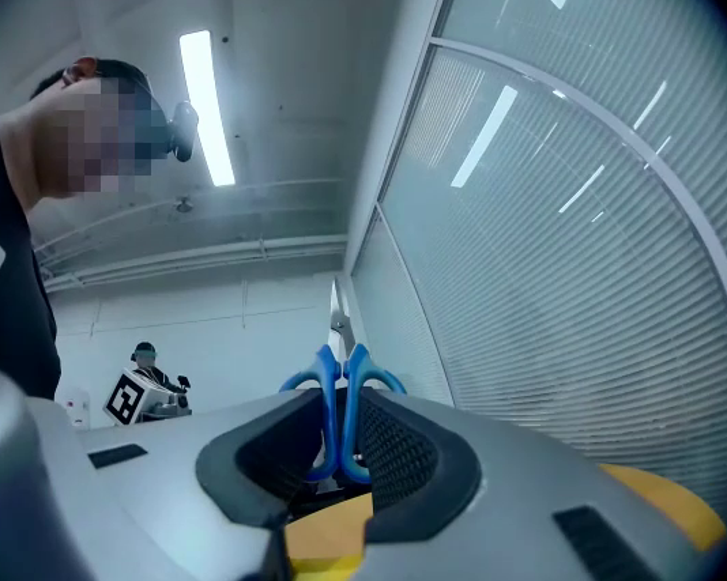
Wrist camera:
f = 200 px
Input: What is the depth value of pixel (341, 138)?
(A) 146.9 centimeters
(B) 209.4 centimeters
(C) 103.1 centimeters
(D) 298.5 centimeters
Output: B
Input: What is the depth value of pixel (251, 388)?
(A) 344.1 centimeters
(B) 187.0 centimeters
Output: B
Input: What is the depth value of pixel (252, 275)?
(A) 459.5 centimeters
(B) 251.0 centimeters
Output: B
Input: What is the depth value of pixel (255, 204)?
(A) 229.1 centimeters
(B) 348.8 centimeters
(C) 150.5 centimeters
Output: A
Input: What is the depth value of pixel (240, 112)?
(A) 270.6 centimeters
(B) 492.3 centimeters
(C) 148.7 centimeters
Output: C
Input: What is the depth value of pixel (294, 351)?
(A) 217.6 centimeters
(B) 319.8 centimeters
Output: A
